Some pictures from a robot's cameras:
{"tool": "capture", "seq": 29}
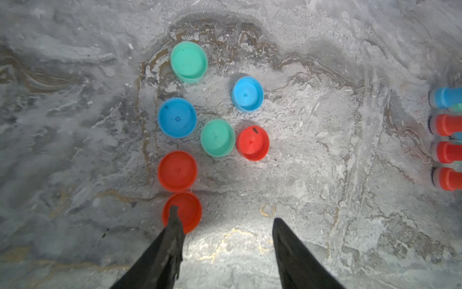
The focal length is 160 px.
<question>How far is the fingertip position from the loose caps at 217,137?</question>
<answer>0.06 m.</answer>
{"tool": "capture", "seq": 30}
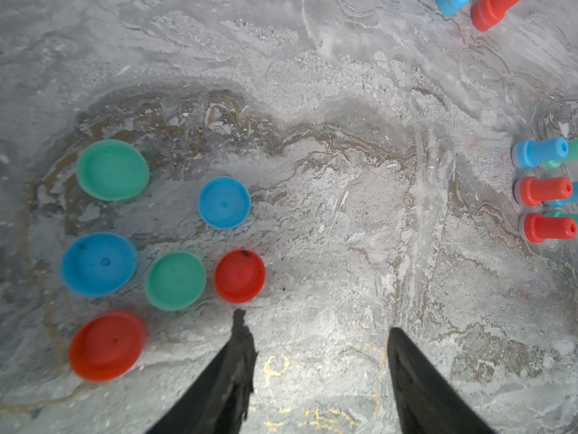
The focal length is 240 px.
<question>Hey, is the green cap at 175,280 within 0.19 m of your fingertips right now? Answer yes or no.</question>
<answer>Yes.</answer>
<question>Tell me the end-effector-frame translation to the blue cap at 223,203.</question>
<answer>Left 0.05 m; up 0.03 m; forward 0.06 m.</answer>
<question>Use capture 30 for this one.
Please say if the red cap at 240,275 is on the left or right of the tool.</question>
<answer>Left.</answer>
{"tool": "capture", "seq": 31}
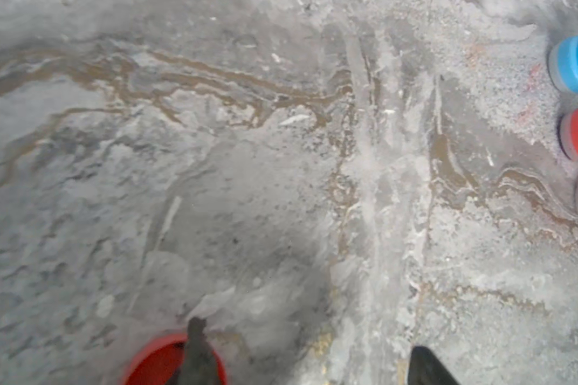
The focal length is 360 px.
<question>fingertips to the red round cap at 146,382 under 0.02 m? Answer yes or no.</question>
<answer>No.</answer>
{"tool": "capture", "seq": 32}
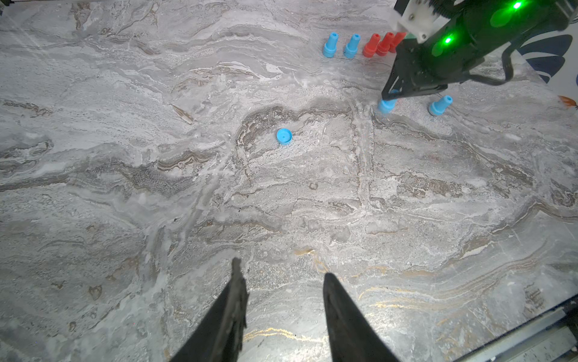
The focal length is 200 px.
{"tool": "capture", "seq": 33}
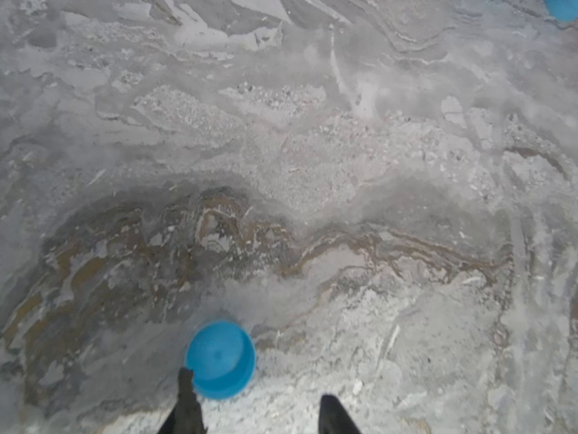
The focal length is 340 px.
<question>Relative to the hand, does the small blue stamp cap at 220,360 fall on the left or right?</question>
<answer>Left.</answer>
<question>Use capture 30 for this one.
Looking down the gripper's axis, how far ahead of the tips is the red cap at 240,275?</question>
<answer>0.04 m.</answer>
